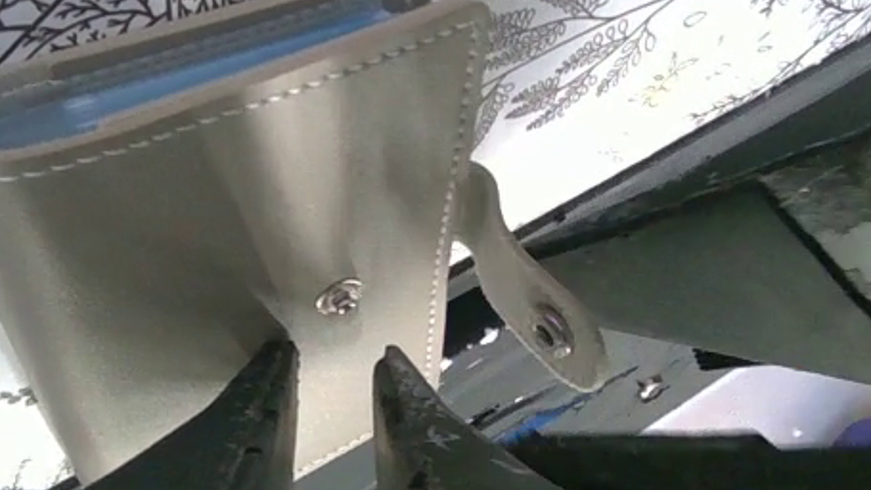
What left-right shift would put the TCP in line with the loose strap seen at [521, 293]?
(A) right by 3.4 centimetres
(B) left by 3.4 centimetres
(A) right by 3.4 centimetres

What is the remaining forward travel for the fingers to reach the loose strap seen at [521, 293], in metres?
0.007 metres

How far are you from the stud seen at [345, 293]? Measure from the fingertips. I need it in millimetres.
14 millimetres

